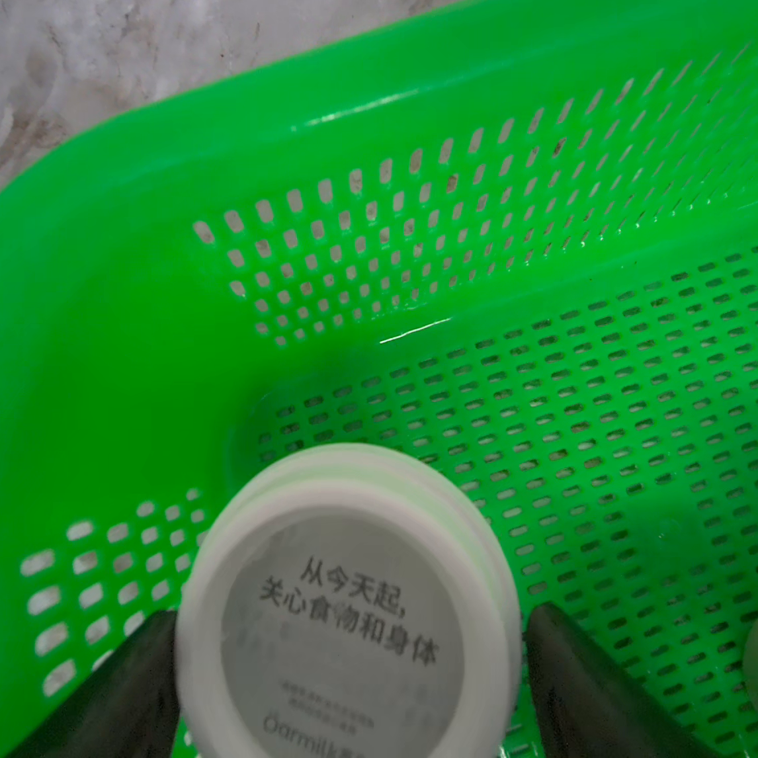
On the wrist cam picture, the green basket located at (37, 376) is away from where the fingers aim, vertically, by 5 cm up.
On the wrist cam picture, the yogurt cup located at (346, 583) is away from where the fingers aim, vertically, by 2 cm up.
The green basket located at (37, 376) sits 9 cm from the camera.
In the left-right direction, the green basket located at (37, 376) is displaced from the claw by 7 cm to the left.
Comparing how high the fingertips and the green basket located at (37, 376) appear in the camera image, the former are lower.
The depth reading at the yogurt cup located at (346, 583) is 8 cm.
